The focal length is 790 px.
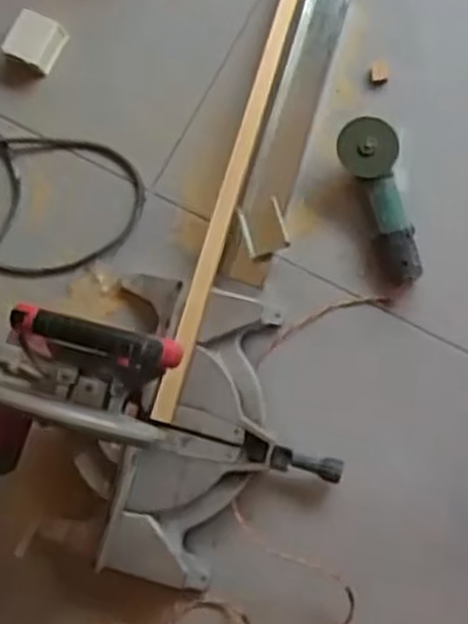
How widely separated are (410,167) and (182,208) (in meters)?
0.417

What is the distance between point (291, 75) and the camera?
1.365m

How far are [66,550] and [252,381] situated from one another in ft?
1.288

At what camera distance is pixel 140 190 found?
54.51 inches

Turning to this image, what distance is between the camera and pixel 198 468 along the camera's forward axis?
123.1 cm

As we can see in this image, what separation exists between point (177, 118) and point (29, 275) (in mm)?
376

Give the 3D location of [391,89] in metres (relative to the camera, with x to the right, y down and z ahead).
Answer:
(0.283, -0.400, 1.373)

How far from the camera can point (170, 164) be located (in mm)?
1396

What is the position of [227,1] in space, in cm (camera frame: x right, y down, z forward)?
(-1.2, -57.9, 144.1)

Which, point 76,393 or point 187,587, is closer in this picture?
point 76,393

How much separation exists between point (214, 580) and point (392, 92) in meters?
0.869

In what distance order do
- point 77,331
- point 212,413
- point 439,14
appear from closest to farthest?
point 77,331, point 212,413, point 439,14

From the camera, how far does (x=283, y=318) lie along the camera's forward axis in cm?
131.4

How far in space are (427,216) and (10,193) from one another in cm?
73.0

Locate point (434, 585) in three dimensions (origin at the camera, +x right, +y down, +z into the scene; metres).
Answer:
(0.310, 0.418, 1.226)

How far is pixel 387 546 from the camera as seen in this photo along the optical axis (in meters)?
1.242

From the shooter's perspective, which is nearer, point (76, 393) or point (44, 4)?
point (76, 393)

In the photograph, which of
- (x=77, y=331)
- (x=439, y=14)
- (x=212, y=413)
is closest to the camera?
(x=77, y=331)

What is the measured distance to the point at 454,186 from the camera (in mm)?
1398

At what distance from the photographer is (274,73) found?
135.1cm

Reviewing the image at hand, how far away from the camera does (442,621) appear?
121.7cm

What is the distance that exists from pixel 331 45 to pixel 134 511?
86.4 centimetres
